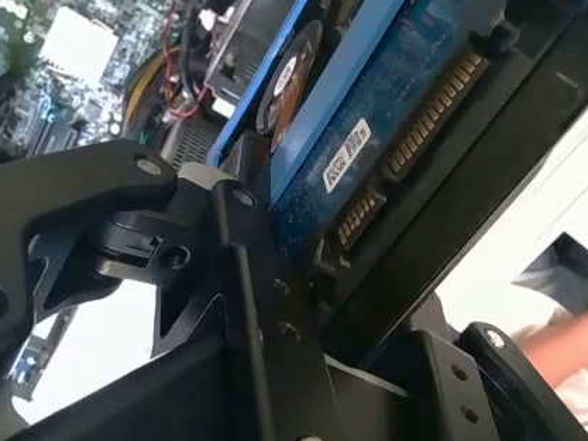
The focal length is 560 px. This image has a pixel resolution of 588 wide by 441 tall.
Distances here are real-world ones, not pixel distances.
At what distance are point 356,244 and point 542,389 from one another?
46mm

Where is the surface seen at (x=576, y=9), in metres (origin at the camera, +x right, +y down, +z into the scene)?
(0.042, -0.032, 0.083)

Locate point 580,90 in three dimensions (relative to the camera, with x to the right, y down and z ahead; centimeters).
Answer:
(4.4, -2.0, 8.5)

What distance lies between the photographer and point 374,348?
0.347 feet

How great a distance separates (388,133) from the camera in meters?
0.104

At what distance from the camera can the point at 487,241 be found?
0.537 m

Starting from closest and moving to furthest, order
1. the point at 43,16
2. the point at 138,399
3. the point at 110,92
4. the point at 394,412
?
the point at 138,399 → the point at 394,412 → the point at 43,16 → the point at 110,92

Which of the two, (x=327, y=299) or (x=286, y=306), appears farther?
(x=327, y=299)

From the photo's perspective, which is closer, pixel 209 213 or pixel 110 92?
pixel 209 213

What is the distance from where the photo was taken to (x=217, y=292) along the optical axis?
0.309 feet

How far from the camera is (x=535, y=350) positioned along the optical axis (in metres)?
0.726

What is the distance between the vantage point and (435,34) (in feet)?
0.336

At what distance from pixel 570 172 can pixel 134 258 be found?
48.3 centimetres

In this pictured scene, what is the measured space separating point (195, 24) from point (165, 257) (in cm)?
27.3

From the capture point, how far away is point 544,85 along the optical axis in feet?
0.284

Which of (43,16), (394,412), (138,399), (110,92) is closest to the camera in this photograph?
(138,399)

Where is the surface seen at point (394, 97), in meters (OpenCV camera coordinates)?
(0.019, -0.023, 0.107)

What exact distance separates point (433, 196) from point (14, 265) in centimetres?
6.6

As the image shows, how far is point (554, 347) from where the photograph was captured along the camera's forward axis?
0.709 m

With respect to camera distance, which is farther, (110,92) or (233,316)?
(110,92)

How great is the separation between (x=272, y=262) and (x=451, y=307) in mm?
518

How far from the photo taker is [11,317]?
66 millimetres
